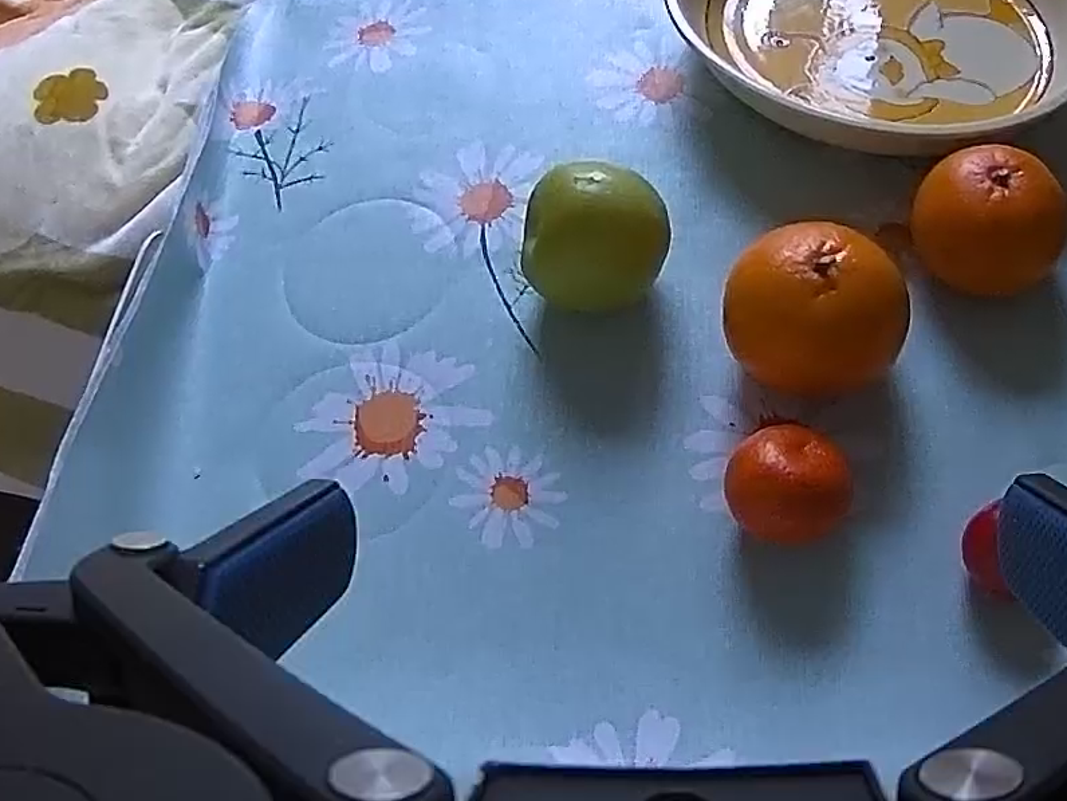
1. From what you can see, is the green fruit located at x=598, y=223 narrow enough to fit between fingers opened to 28 mm?
No
2. Across the image, toward the green fruit located at x=598, y=223, which way does the orange located at x=985, y=223 need to go? Left or right?
Left
3. Left or right: which way does the orange located at x=985, y=223 travel to reach the light blue daisy cloth located at x=560, y=593 in this shot?
Left
